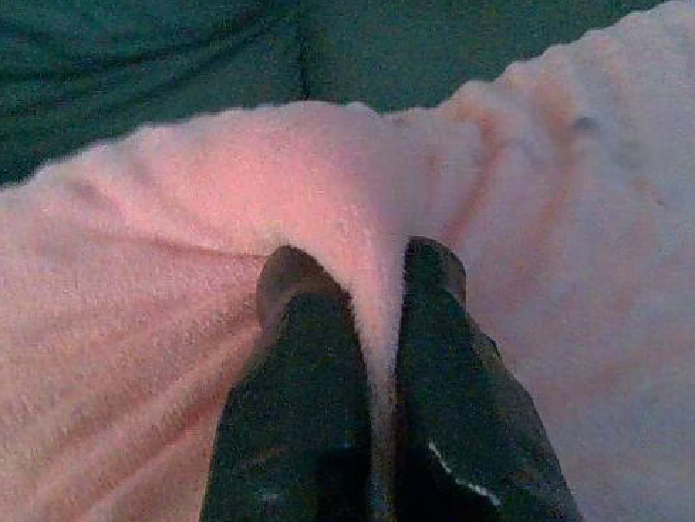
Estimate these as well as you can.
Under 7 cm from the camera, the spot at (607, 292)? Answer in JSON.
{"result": false}

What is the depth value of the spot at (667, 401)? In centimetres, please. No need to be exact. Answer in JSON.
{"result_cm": 10}

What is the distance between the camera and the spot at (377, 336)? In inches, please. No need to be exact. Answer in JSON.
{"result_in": 3}

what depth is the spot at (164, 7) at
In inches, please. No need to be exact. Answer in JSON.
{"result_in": 24}

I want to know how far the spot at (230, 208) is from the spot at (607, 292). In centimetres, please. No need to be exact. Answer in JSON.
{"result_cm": 7}

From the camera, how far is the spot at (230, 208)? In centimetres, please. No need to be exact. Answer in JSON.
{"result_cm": 11}

